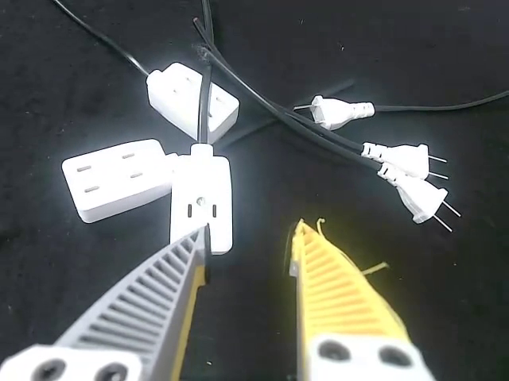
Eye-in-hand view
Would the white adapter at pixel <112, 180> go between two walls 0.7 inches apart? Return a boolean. false
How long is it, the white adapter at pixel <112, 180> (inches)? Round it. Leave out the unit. 2
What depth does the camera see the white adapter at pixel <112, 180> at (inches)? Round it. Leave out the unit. 7
